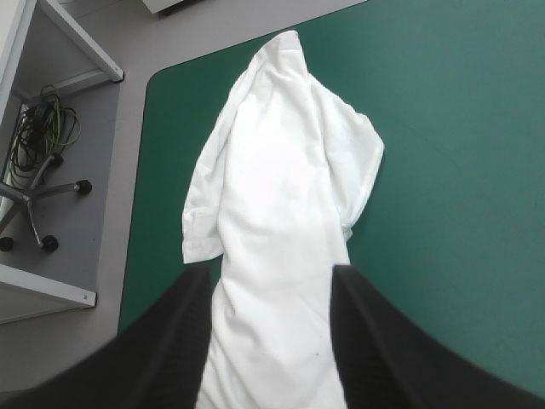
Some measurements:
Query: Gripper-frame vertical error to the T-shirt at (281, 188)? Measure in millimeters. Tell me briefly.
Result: It's 108 millimetres down in the gripper's frame.
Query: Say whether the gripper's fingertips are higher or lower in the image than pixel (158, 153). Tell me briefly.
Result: In the image, the gripper's fingertips appear lower than pixel (158, 153).
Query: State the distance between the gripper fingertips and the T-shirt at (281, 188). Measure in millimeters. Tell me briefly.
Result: 373 millimetres away.
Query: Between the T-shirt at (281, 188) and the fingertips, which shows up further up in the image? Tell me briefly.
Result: In the image, the T-shirt at (281, 188) appears further up.
